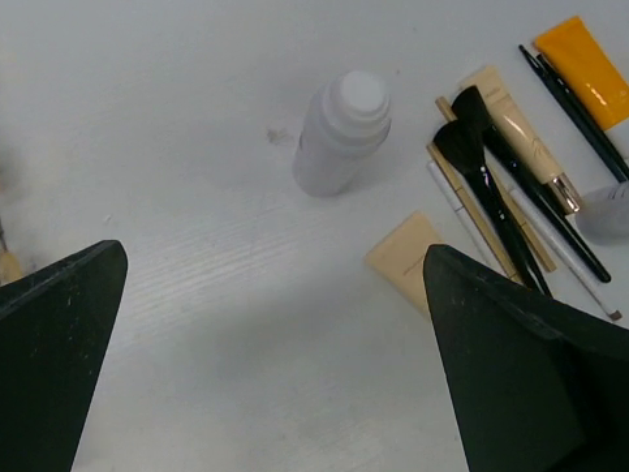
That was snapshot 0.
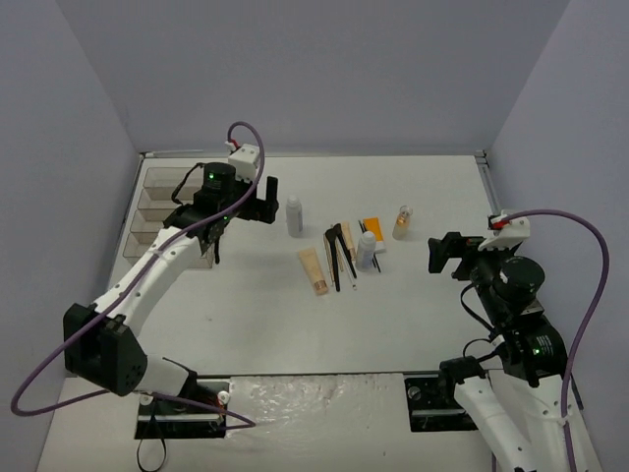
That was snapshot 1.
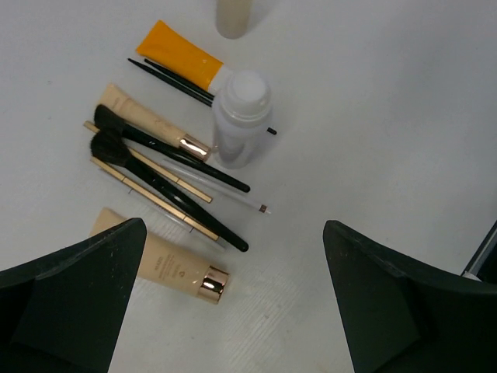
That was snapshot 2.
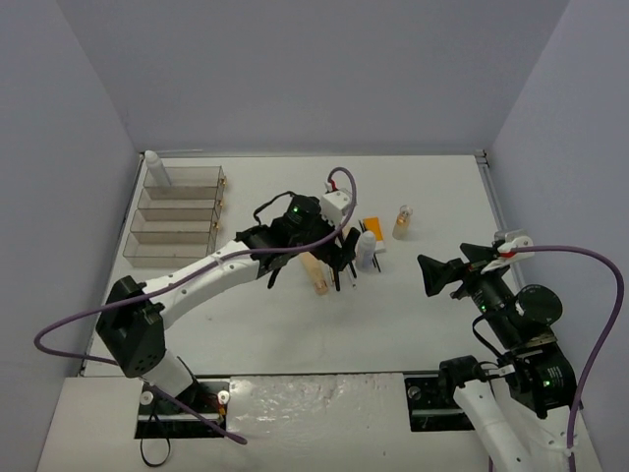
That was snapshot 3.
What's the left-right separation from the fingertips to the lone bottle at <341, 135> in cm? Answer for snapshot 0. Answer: right: 2.8 cm
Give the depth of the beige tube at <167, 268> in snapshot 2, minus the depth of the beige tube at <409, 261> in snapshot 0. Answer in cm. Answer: -7.9 cm
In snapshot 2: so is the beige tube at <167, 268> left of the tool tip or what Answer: yep
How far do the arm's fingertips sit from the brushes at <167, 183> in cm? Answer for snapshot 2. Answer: 17.5 cm
